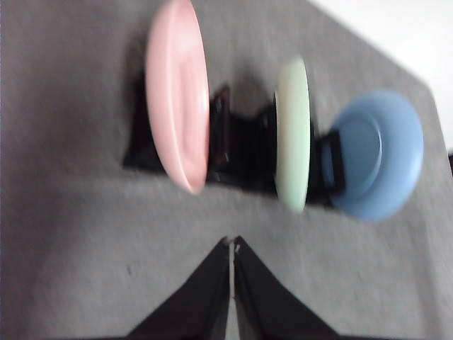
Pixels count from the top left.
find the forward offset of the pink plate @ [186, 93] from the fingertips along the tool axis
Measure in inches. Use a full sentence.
Ignoring sideways offset, the pink plate @ [186, 93] is ahead of the fingertips along the tool axis by 10.3in.
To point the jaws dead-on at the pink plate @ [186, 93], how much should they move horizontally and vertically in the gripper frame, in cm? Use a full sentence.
The in-plane displacement from the gripper axis to the pink plate @ [186, 93] amounts to 5.2cm to the left and 2.5cm up.
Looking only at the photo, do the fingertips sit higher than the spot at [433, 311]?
Yes.
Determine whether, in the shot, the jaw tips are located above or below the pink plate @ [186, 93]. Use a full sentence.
In the shot, the jaw tips are below the pink plate @ [186, 93].
